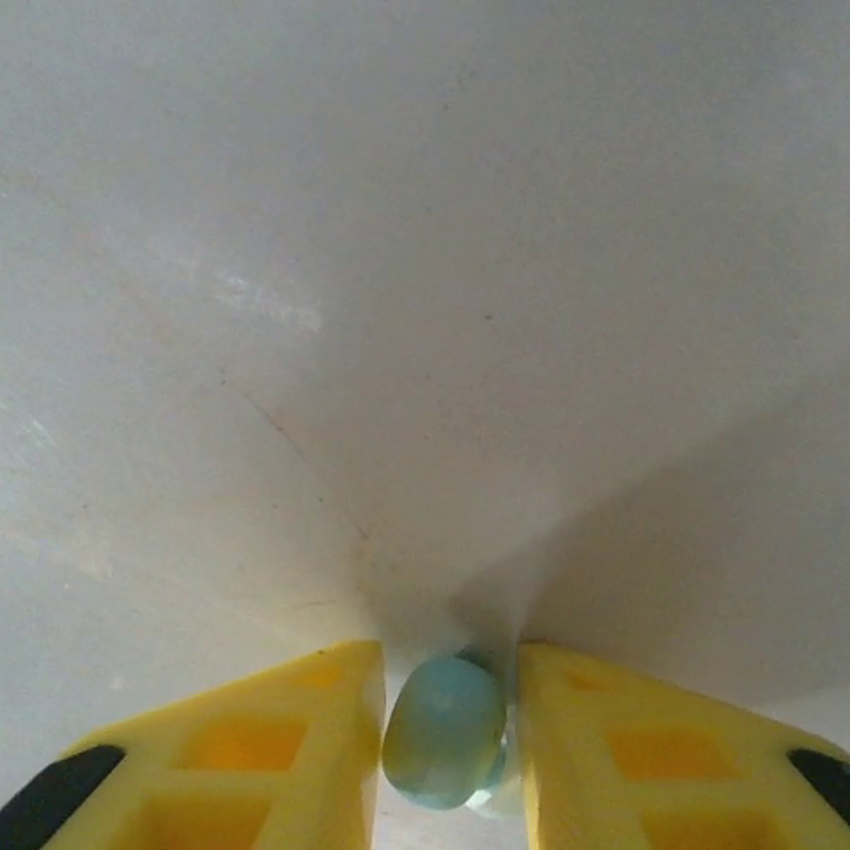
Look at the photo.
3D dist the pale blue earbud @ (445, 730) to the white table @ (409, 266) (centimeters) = 5
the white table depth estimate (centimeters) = 6
